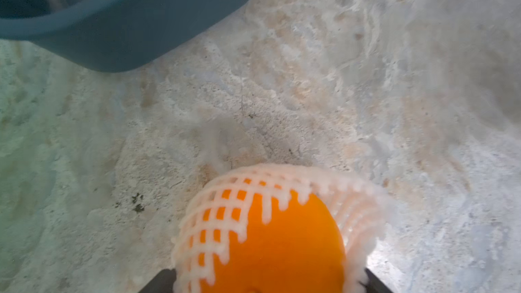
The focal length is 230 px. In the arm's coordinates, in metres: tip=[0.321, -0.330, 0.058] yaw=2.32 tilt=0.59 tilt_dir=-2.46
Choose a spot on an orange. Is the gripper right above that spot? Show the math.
Orange: at (275, 260)
Going straight down, the gripper lands at: (266, 272)
Offset right in the image ≈ 0.003 m
Offset up in the image ≈ 0.009 m
Image right, in the arm's axes = (cos(yaw), sin(yaw)) = (cos(2.32), sin(2.32)) = (-0.681, 0.732)
Image up, in the arm's axes = (-sin(yaw), cos(yaw)) = (-0.732, -0.681)
Move = offset right × image right + offset up × image up = 0.003 × (-0.681, 0.732) + 0.009 × (-0.732, -0.681) = (-0.009, -0.004) m
New position = tip + move = (0.321, -0.330) + (-0.009, -0.004) = (0.312, -0.334) m
Distance to move = √((-0.009)² + (-0.004)²) = 0.010 m
Lined up (within 0.02 m)? 0.010 < 0.02, so yes
